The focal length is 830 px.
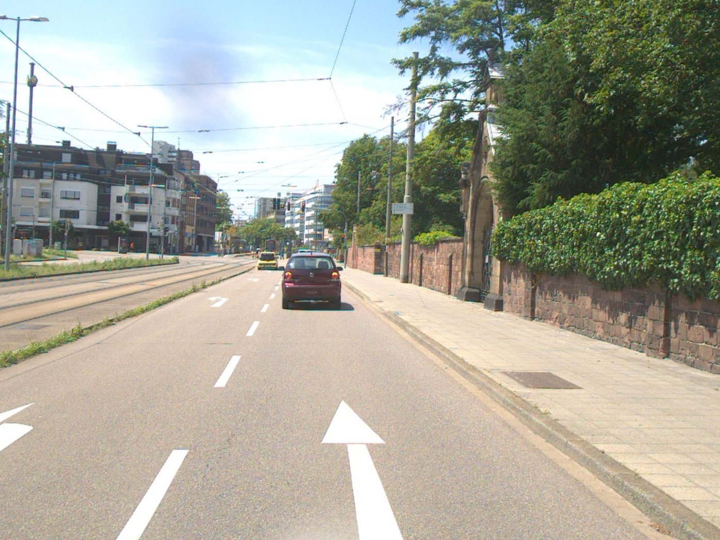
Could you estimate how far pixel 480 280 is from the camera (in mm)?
25787

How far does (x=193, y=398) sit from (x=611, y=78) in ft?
40.1

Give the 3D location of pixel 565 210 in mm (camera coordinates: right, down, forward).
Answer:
(3858, -1057, 15683)

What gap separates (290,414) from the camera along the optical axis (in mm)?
7910

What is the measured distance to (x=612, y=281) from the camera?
14042 mm

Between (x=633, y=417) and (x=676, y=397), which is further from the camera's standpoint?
(x=676, y=397)

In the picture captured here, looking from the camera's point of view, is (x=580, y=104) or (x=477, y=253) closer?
(x=580, y=104)

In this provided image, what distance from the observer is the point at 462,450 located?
21.4 feet

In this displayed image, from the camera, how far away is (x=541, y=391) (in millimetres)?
8794

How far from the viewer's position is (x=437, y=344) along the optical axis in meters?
13.1

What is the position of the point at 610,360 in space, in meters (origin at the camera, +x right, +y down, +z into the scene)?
(3.44, 1.19, 11.50)

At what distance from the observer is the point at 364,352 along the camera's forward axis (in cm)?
1268

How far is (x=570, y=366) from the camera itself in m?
10.8

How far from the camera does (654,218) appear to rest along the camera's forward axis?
11.8 m

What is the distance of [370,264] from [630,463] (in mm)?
53948

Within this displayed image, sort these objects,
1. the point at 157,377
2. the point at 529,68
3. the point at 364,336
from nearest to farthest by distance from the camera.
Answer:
the point at 157,377 < the point at 364,336 < the point at 529,68

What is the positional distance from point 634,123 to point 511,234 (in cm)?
364

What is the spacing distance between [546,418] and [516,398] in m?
1.07

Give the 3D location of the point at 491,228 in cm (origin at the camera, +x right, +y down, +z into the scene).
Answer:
(403, -121, 2569)

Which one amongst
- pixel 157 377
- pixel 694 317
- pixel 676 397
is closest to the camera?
pixel 676 397

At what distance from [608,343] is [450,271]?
1552 centimetres

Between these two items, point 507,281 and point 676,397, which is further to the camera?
point 507,281

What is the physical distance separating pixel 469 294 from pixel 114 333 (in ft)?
43.0
